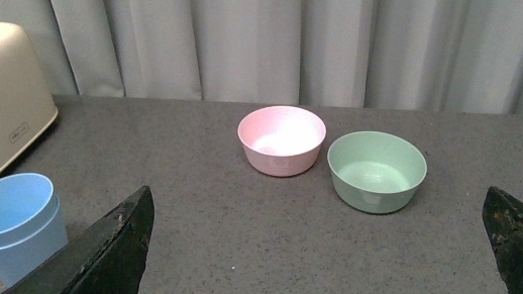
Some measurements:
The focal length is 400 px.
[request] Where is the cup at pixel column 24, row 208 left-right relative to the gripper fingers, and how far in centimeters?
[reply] left 25.9 cm
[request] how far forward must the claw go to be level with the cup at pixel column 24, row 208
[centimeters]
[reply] 21.4 cm
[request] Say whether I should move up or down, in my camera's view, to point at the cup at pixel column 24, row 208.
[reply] down
